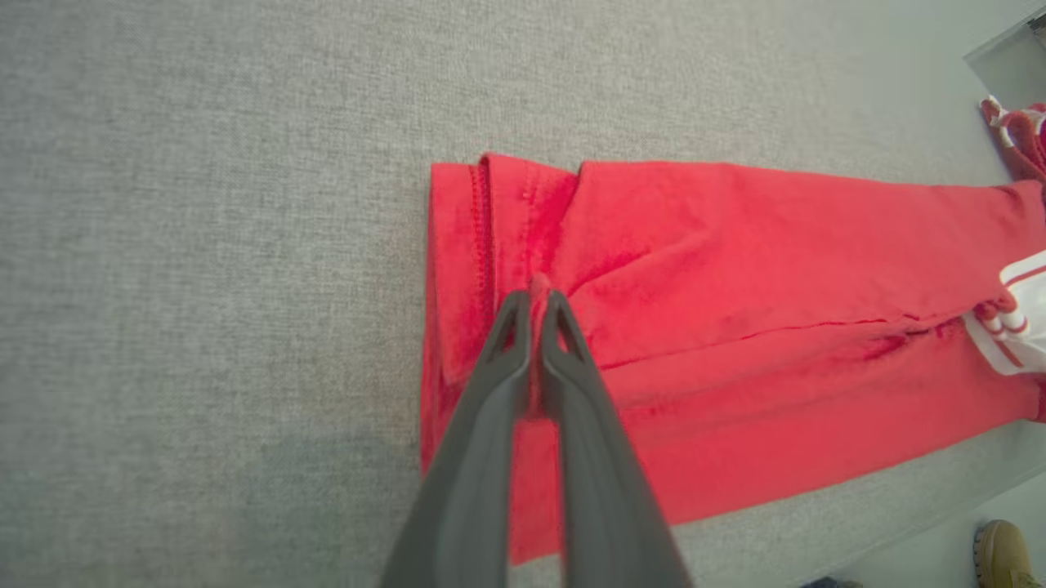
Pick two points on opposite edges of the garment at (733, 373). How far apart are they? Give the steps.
Real span ≈ 14.5 cm
Edges: (728, 509), (741, 166)
Apparent span = √((741 − 728)² + (509 − 166)²) = 343 px
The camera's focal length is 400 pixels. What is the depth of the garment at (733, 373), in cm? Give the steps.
Depth = focal length × real span / apparent span = 400 × 14.5 / 343 = 16.9 cm
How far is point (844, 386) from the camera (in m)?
0.173
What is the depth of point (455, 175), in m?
0.134
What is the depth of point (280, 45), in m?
0.134
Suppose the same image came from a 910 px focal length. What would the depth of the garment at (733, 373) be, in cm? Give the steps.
Depth = focal length × real span / apparent span = 910 × 14.5 / 343 = 38.5 cm
